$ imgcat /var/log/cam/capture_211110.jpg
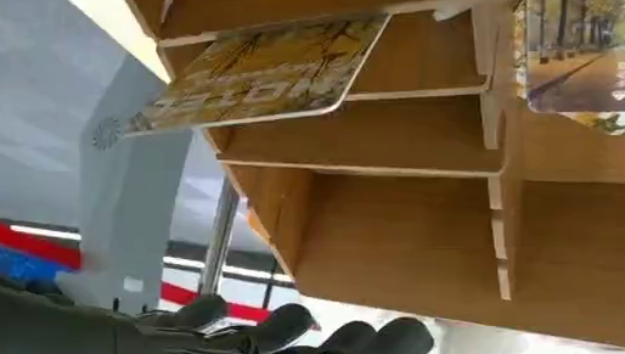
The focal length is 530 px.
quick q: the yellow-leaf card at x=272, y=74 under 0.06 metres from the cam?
No
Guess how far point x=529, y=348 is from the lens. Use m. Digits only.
0.616
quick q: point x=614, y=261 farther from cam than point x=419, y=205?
No
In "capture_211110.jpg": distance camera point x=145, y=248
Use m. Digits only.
1.276
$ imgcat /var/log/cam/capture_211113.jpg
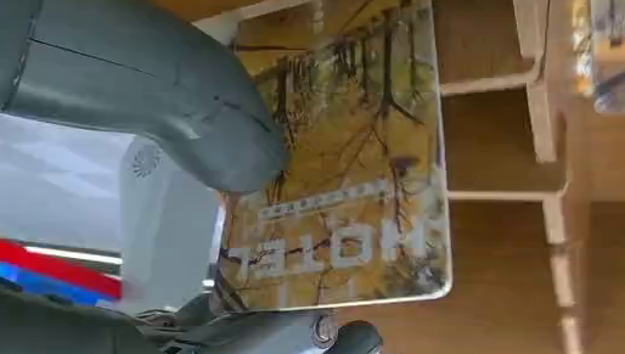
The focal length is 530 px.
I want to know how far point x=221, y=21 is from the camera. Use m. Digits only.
0.114
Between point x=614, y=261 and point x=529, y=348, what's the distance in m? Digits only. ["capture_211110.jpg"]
0.485
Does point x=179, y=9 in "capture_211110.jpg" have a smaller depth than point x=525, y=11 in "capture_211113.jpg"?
No
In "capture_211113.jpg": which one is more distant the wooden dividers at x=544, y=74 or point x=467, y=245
point x=467, y=245
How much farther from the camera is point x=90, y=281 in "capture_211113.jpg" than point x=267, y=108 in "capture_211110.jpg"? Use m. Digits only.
0.993
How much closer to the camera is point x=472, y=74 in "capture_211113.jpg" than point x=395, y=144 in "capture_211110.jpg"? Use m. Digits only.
0.064
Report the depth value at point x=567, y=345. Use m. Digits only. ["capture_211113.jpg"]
0.148
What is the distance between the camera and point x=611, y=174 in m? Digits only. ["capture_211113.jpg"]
0.157
